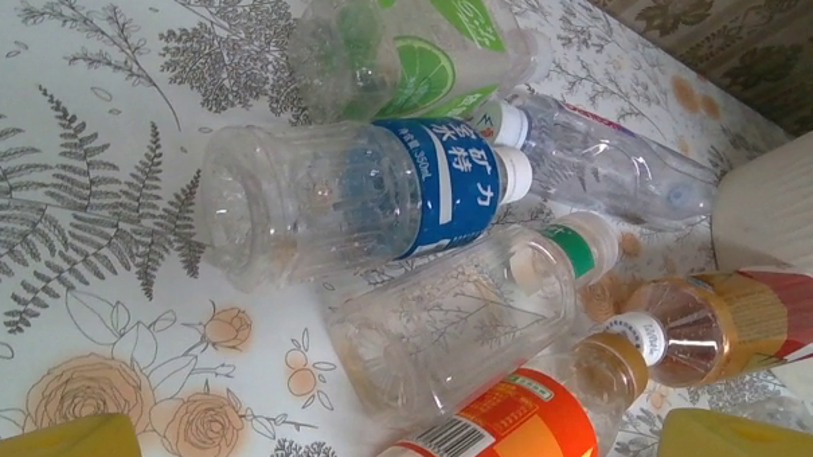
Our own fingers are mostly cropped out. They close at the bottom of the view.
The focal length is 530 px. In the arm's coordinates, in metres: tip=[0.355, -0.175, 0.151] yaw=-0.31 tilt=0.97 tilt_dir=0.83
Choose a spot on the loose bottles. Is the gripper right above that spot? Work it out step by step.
Loose bottles: at (356, 198)
Going straight down, the gripper lands at: (217, 451)
Offset right in the picture ≈ 0.028 m
Offset up in the picture ≈ 0.088 m
Picture right, in the arm's axes = (cos(yaw), sin(yaw)) = (cos(-0.31), sin(-0.31)) = (0.952, -0.305)
Picture up, in the arm's axes = (-sin(yaw), cos(yaw)) = (0.305, 0.952)
Move = offset right × picture right + offset up × picture up = 0.028 × (0.952, -0.305) + 0.088 × (0.305, 0.952) = (0.053, 0.075) m
New position = tip + move = (0.355, -0.175) + (0.053, 0.075) = (0.408, -0.100) m
Distance to move = √(0.053² + 0.075²) = 0.092 m
Lined up (within 0.02 m)? 0.092 ≥ 0.02, so no
